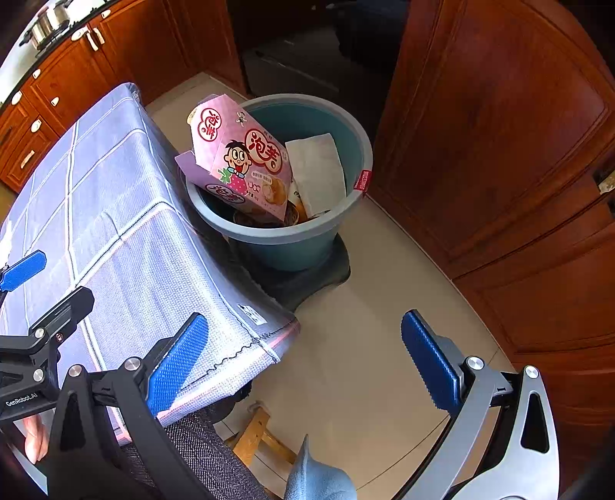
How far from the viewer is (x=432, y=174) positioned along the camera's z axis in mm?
402

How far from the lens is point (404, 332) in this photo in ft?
0.335

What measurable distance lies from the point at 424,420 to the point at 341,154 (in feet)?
2.367

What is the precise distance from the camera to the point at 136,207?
0.615ft

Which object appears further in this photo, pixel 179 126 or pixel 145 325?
pixel 179 126

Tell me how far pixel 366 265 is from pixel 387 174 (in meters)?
0.255

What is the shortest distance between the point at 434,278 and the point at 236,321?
0.626 meters

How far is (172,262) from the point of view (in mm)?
167

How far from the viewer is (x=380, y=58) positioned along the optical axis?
0.293m

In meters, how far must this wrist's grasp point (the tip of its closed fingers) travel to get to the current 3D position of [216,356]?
0.073

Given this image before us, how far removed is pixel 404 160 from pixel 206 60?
42.05 inches

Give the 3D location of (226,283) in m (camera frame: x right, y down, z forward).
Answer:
(-0.079, 0.036, 0.229)

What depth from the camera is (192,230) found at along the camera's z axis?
23.0cm

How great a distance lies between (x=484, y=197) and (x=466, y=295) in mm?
337

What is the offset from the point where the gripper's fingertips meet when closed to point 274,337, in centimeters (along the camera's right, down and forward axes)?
(-2.8, 4.5, 7.7)

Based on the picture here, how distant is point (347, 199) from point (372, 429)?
2.023 feet

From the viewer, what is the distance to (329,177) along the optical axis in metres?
0.368

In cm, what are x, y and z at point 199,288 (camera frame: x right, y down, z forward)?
(-7.7, 3.0, 16.1)

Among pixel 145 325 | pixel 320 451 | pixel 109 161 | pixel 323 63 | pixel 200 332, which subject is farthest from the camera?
pixel 320 451

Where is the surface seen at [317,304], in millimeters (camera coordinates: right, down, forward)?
(36, 149, 617)

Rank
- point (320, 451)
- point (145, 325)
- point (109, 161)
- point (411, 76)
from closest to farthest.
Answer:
1. point (145, 325)
2. point (109, 161)
3. point (411, 76)
4. point (320, 451)

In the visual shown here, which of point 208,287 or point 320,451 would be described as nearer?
point 208,287

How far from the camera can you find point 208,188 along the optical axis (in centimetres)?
26.1

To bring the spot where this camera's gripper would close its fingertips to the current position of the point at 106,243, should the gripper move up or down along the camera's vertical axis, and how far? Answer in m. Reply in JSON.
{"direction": "up", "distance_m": 0.042}

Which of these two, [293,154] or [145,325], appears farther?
[293,154]

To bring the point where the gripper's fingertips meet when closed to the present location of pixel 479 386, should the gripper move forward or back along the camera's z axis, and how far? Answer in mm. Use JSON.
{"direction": "back", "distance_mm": 81}

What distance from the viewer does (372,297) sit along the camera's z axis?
61.5 centimetres
